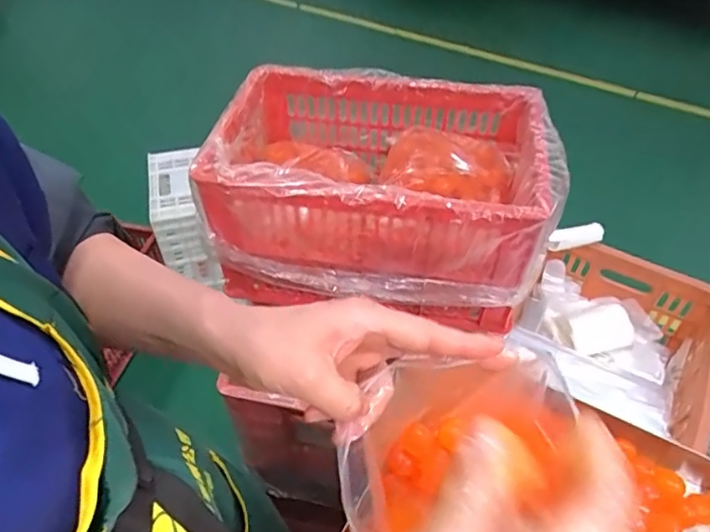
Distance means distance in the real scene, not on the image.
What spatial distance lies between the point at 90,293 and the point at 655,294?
0.892 metres

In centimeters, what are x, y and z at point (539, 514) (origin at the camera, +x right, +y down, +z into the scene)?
(7.4, 10.0, 21.8)

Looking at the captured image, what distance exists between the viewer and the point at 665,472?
0.553 m

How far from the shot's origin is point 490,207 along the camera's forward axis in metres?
0.652

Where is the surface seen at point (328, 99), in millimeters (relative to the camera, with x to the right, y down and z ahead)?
(-43, -271, 881)

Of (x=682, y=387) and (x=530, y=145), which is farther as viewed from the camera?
(x=682, y=387)

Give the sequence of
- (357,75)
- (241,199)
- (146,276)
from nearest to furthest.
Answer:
(146,276)
(241,199)
(357,75)

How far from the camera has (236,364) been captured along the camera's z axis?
12.36 inches

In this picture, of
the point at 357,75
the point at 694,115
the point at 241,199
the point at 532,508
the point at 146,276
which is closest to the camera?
the point at 532,508

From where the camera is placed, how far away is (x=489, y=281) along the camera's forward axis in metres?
0.738

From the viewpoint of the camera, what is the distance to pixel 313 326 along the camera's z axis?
307 mm

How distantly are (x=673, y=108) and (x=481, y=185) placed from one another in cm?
174.1

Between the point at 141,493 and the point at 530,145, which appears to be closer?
the point at 141,493

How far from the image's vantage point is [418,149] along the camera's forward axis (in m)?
0.839

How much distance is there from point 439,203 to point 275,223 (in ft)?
0.745

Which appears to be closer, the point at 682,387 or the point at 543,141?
the point at 543,141

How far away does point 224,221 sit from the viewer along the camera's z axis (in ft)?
2.441

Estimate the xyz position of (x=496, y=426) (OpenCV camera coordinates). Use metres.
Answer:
(0.063, 0.072, 0.244)

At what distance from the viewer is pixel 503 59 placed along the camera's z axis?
2170mm

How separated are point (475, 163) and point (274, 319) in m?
0.575

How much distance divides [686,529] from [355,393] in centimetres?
42.4

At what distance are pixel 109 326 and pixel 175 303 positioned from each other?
6.9 cm

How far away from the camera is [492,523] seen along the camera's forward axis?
0.716ft
